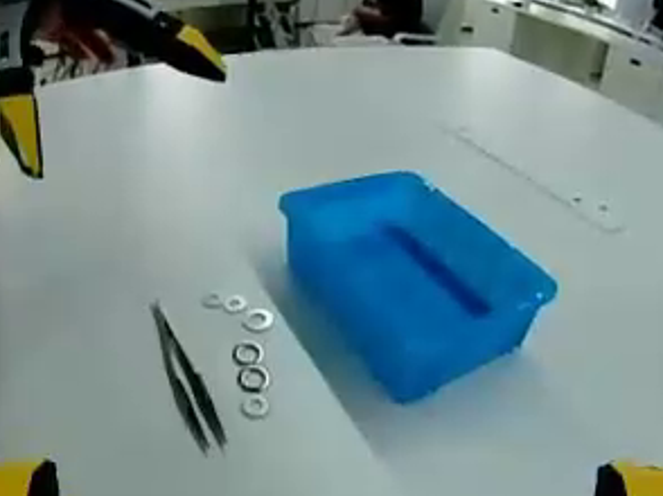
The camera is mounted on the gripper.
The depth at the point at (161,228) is 15 inches.
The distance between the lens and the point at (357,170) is 20 inches.
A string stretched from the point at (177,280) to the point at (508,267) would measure 9 inches.
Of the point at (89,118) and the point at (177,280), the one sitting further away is the point at (89,118).
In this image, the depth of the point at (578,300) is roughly 14 inches.
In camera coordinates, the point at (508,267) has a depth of 12 inches.
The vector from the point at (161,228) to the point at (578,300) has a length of 14 inches.
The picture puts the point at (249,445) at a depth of 9 inches.
